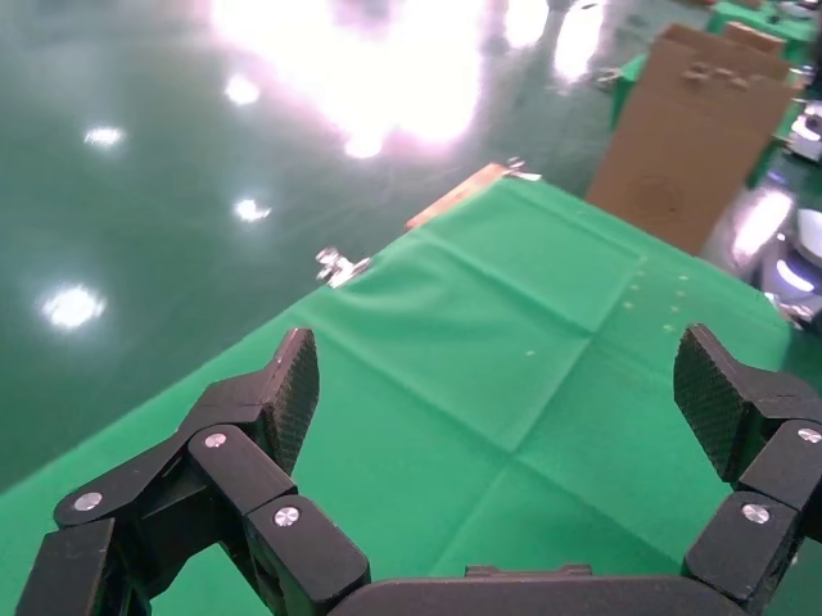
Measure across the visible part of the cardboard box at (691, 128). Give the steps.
Physical size ≈ 41.4 cm
Opposite edges: (629, 97), (756, 160)
Size in the image = √((756 − 629)² + (160 − 97)²) = 142 px
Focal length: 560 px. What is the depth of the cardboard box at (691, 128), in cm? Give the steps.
Depth = focal length × physical size ÷ size in the image = 560 × 41.4 ÷ 142 = 163.3 cm
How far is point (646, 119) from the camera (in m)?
1.698
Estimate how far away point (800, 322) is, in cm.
216.1
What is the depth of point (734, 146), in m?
1.630
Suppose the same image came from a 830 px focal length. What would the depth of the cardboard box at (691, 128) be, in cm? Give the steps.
Depth = focal length × physical size ÷ size in the image = 830 × 41.4 ÷ 142 = 242.0 cm
